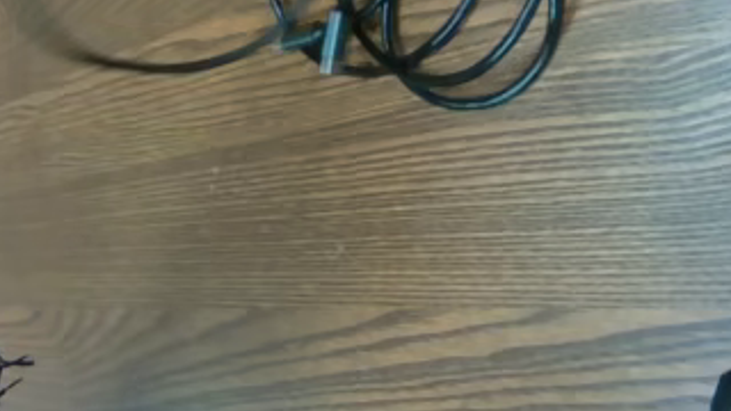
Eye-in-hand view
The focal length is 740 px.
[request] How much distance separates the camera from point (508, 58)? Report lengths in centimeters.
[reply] 29.6
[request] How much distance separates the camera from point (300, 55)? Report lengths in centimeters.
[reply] 36.7
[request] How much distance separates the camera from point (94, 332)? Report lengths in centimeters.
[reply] 52.6
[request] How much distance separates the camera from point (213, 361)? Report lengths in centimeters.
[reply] 44.5
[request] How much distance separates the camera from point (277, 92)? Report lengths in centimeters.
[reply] 38.1
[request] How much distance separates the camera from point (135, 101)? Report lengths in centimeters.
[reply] 46.1
